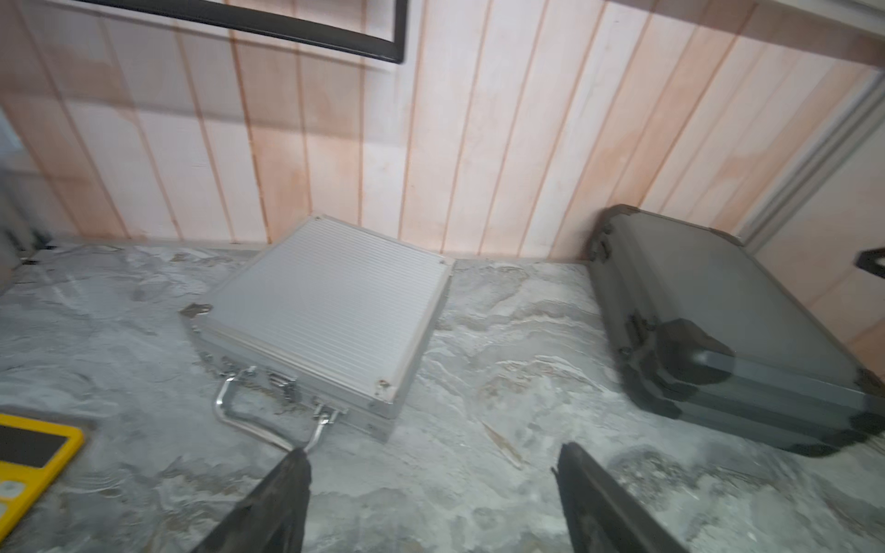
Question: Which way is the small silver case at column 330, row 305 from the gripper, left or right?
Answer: left

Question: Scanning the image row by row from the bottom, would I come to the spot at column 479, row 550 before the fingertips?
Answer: Yes.

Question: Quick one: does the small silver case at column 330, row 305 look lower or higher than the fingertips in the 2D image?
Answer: Higher.

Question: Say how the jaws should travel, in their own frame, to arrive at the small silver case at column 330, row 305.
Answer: 0.103 metres left, 0.069 metres down, 0.201 metres forward.

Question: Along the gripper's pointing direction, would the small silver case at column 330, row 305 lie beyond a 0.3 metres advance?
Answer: No.

